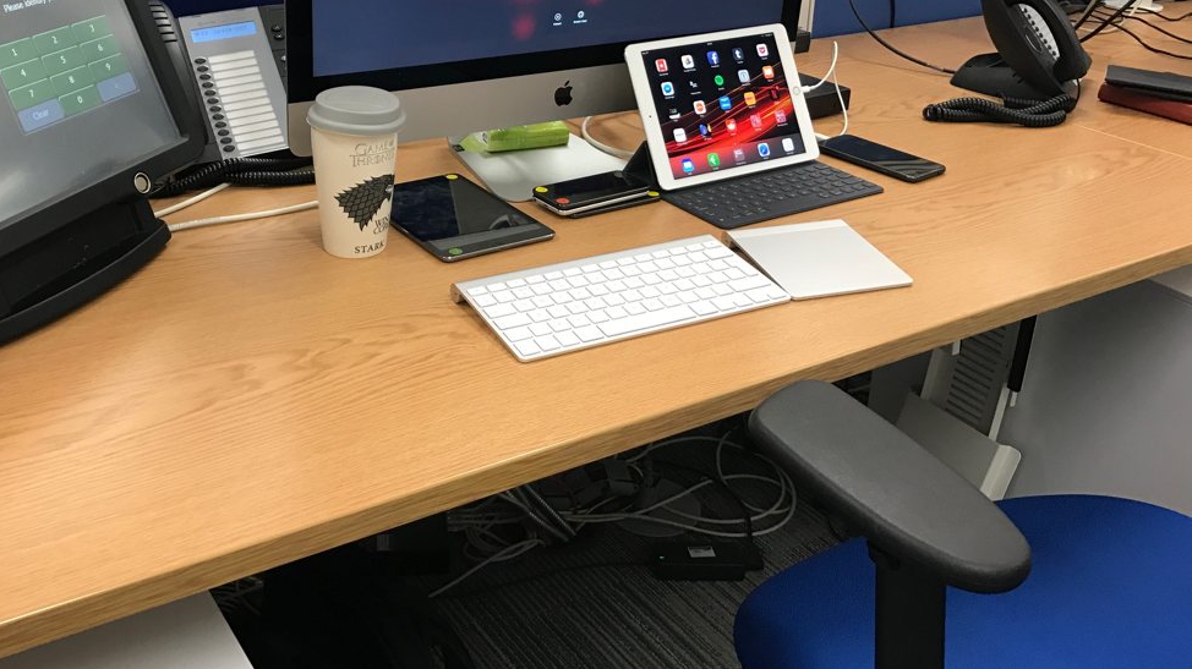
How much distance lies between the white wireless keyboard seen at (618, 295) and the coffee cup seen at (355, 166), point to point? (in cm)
It's about 23.0 cm.
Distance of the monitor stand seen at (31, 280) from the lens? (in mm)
I'd say 1246 mm.
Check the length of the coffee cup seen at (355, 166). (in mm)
Approximately 135 mm.
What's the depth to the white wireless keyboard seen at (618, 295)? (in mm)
It's roughly 1292 mm from the lens.
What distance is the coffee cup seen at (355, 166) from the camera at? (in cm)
132.5 cm from the camera.
